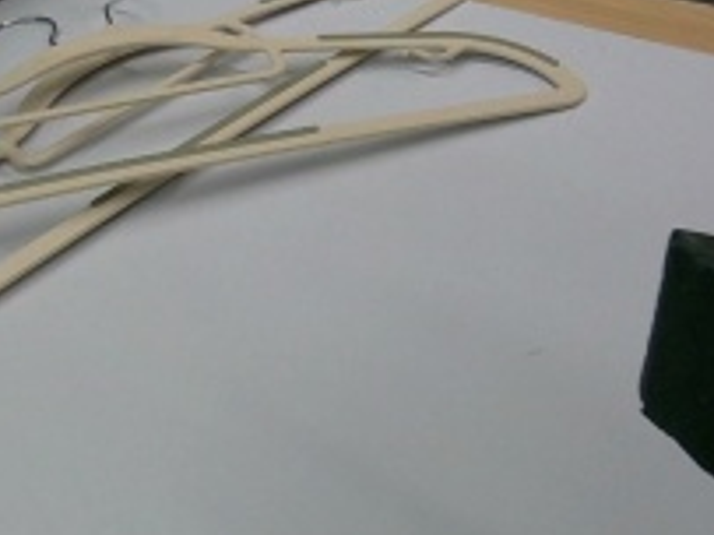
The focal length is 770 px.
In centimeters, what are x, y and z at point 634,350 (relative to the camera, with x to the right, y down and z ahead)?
(8.9, 2.6, 27.0)

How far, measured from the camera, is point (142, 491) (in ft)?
0.746

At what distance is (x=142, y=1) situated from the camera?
1.510ft

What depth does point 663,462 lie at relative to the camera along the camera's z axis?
0.791 feet

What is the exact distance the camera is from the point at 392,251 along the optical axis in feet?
0.988

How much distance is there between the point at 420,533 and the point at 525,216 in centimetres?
14.1

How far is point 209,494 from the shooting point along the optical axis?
227 mm

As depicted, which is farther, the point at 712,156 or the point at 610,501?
the point at 712,156

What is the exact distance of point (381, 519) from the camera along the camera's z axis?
22.5 centimetres

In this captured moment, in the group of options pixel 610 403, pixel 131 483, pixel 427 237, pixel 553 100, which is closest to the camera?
pixel 131 483

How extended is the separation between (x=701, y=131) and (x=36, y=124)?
0.306m

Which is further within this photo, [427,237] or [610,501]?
[427,237]

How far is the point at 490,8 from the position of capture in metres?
0.442

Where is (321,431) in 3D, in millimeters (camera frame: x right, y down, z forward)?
(-12, 51, 244)

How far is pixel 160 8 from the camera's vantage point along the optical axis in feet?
1.481

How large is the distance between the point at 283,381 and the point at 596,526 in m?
0.099

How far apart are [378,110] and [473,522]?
0.207 meters

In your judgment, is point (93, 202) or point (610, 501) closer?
point (610, 501)

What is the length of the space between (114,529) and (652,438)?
0.161 m

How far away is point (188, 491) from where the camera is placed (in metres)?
0.228

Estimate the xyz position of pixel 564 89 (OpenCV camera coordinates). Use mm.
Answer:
(96, -85, 378)

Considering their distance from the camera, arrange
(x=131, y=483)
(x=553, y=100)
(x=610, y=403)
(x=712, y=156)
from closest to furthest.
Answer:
(x=131, y=483) < (x=610, y=403) < (x=712, y=156) < (x=553, y=100)

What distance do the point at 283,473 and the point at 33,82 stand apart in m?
0.264
